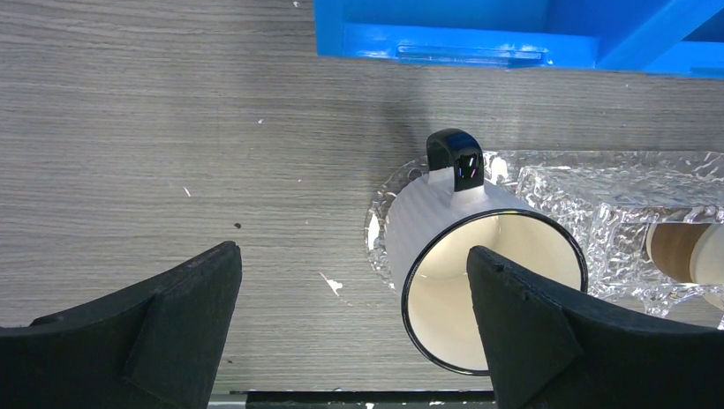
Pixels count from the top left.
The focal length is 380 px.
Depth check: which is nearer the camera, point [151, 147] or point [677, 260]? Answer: point [677, 260]
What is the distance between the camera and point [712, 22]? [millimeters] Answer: 238
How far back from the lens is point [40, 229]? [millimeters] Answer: 257
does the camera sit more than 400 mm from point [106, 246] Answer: no
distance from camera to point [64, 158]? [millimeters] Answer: 244
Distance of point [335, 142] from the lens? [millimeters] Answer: 252
